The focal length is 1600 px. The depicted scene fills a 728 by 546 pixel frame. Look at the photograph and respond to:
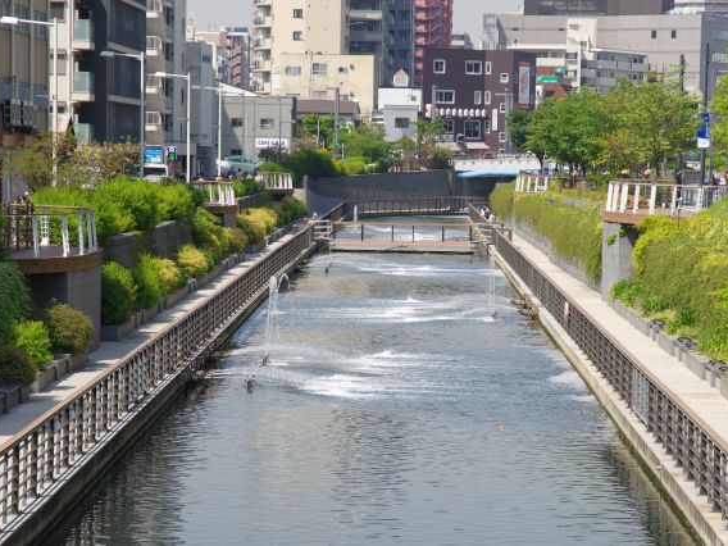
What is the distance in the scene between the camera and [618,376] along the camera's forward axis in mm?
38309

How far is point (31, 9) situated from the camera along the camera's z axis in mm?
79628

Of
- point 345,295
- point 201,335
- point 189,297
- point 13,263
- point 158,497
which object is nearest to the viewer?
point 158,497

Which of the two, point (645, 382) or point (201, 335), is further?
point (201, 335)

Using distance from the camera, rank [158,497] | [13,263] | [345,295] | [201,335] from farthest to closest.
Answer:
[345,295]
[201,335]
[13,263]
[158,497]

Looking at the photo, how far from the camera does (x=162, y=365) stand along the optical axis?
3931 centimetres

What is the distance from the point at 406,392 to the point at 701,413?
1050 cm

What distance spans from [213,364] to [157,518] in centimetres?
1853

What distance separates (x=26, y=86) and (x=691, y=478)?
5643 cm

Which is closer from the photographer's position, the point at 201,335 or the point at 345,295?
the point at 201,335

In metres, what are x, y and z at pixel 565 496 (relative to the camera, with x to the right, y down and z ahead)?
(3.77, 4.18, 29.79)

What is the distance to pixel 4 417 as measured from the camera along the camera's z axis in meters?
30.9

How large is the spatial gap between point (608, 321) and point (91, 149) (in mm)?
29039

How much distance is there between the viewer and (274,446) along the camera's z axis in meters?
34.1

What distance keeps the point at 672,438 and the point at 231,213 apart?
165 feet

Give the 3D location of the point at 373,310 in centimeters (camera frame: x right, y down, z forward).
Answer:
(38, 148, 6241)

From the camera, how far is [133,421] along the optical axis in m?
33.9

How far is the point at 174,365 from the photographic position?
4140 cm

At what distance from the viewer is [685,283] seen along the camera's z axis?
44.8 m

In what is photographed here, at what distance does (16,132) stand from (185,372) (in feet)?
122

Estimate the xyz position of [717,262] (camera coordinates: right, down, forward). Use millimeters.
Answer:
(9086, -280, 40994)

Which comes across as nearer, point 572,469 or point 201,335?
point 572,469

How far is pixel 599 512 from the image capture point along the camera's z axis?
28.7m
